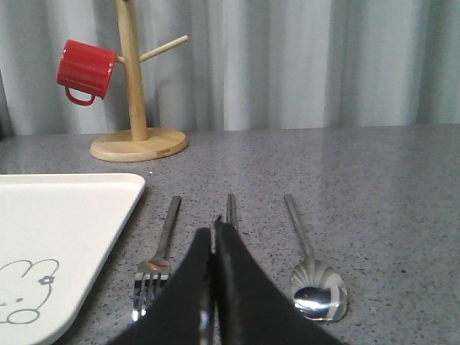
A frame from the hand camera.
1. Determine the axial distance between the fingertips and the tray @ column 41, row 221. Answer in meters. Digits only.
0.232
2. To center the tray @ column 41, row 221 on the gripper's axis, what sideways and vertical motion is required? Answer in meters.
left by 0.170, down by 0.129
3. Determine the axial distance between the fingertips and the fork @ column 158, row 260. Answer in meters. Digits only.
0.138
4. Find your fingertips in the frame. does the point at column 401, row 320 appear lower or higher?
lower
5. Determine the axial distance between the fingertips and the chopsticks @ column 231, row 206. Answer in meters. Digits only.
0.252
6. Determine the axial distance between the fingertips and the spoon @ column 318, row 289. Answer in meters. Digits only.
0.111
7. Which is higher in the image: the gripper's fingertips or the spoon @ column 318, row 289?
the gripper's fingertips
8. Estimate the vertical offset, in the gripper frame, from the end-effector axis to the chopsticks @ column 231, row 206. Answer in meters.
down by 0.123
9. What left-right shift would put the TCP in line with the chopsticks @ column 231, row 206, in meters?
right by 0.018
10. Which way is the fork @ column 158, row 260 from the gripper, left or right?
left
